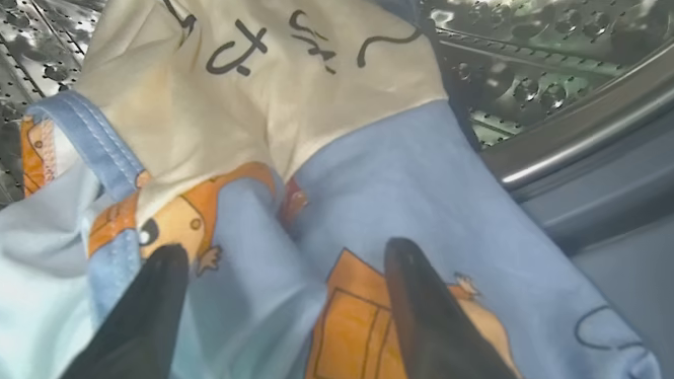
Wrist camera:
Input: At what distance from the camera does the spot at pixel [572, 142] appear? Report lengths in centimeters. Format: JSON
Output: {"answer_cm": 14.3}
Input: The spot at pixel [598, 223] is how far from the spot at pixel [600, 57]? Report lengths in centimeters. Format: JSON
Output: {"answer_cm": 15.8}
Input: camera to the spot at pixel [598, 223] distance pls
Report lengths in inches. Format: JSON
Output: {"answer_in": 5.2}
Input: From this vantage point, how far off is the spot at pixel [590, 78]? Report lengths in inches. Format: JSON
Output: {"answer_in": 10.1}
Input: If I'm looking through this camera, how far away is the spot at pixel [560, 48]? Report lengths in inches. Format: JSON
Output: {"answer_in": 10.8}
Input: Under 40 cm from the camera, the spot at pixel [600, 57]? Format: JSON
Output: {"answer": true}
